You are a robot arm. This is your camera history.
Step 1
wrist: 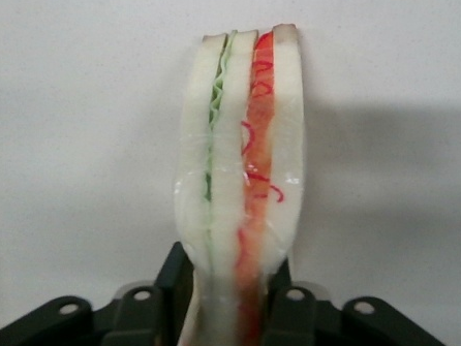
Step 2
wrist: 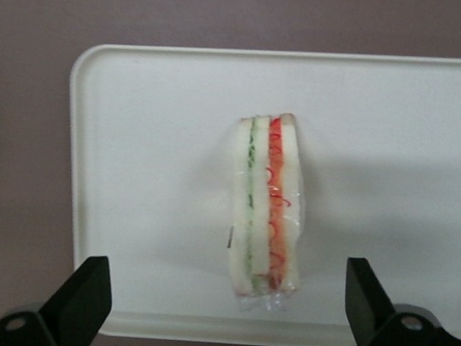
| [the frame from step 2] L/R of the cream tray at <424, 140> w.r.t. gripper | Right. |
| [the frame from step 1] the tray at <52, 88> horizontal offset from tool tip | Left 3.9 inches. |
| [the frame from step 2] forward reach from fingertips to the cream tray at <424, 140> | 7.3 inches. |
